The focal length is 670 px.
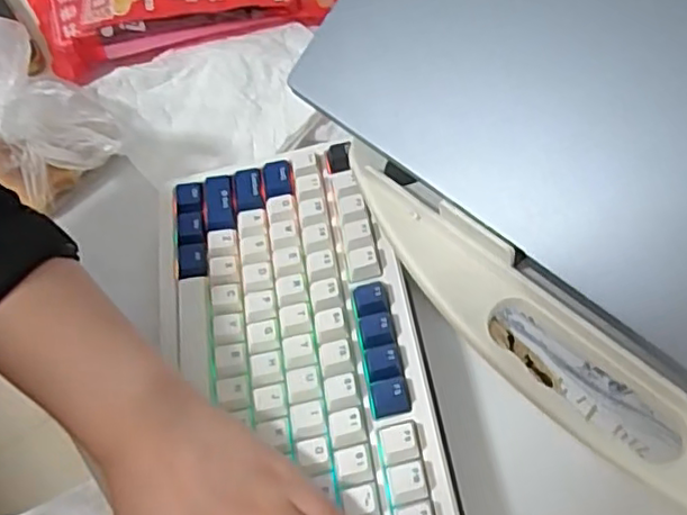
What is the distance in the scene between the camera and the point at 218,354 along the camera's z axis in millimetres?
376

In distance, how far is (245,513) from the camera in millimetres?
300

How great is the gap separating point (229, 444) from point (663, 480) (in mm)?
190

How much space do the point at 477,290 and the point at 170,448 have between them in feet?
0.523

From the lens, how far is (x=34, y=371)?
31.2 centimetres

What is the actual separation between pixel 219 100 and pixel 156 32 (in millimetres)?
78

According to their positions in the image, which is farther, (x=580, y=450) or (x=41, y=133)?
(x=41, y=133)

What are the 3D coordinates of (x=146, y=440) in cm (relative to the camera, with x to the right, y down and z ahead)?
(-8.5, 8.0, 31.2)

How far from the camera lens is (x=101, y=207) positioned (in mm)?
473

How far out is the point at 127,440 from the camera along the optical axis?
312 millimetres

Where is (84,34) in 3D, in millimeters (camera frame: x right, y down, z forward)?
(-189, -166, 518)

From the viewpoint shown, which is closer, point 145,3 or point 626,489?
point 626,489

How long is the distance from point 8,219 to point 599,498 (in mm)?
324

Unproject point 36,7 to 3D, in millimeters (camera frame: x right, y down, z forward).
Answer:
(-246, -204, 573)

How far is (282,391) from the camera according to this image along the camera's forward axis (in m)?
0.359

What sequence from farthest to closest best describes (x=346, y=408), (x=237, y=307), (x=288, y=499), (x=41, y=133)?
1. (x=41, y=133)
2. (x=237, y=307)
3. (x=346, y=408)
4. (x=288, y=499)

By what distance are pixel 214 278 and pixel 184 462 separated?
0.395 feet

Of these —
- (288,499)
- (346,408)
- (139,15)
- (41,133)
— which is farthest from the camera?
(139,15)

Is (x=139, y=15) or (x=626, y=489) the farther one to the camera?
(x=139, y=15)

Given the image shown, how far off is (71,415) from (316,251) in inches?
5.85

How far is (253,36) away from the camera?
532 mm

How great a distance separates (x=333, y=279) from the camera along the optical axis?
1.245 ft

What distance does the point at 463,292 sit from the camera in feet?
0.809
